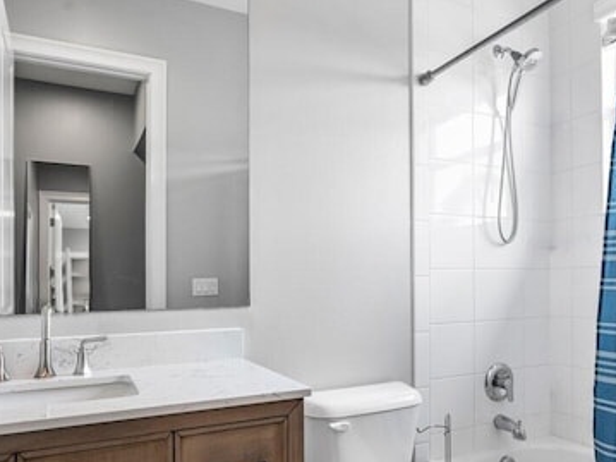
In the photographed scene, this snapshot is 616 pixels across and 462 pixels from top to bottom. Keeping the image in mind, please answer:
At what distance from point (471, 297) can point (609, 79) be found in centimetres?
109

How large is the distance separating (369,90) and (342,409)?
1.16 m

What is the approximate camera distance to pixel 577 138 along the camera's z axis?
2357 millimetres

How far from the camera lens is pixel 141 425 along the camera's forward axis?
3.53 feet

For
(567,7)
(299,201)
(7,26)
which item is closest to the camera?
(7,26)

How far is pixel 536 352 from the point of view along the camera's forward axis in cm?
235

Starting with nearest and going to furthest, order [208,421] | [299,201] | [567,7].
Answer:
1. [208,421]
2. [299,201]
3. [567,7]

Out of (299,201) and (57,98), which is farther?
(299,201)

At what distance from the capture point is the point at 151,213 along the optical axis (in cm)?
166

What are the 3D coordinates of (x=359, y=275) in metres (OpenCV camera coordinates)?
(0.19, 0.17, 1.93)

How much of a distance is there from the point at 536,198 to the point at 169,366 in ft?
5.84

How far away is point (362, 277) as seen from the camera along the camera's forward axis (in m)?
1.94

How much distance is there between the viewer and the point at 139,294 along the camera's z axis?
1613 millimetres

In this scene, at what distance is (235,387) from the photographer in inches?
49.5

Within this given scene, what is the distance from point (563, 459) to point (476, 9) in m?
1.97

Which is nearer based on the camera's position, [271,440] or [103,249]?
[271,440]

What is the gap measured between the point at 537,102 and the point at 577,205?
0.51 metres

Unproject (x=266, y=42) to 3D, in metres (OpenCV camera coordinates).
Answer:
(-0.14, -0.63, 1.85)

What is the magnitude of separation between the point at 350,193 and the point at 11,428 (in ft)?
4.28

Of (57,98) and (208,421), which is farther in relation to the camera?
(57,98)

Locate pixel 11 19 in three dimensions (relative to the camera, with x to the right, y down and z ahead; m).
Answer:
(-0.83, -0.58, 1.54)

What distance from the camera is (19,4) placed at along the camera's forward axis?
5.11 ft

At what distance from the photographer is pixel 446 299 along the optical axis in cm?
212
